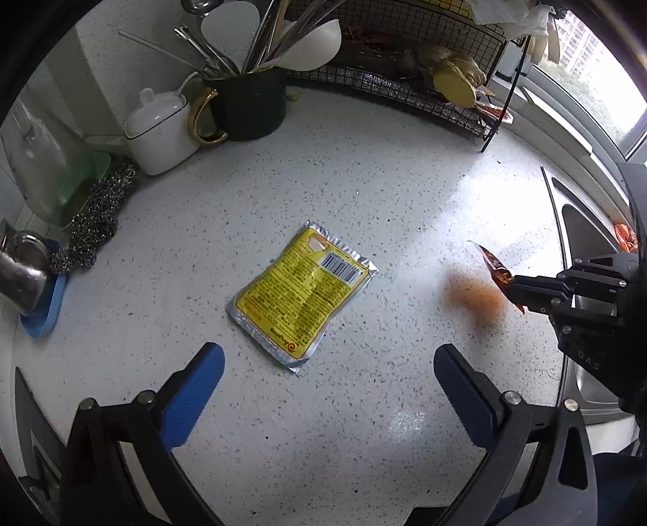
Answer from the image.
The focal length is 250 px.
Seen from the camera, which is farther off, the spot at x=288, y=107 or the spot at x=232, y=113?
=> The spot at x=288, y=107
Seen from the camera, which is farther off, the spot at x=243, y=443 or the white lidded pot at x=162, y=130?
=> The white lidded pot at x=162, y=130
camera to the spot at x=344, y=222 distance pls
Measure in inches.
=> 8.1 inches
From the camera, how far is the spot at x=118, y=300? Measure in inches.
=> 6.5 inches
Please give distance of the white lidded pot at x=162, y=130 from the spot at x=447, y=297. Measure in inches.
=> 11.9 inches
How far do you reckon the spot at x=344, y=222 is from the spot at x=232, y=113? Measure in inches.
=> 6.3 inches
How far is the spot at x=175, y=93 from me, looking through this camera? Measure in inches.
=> 6.6 inches
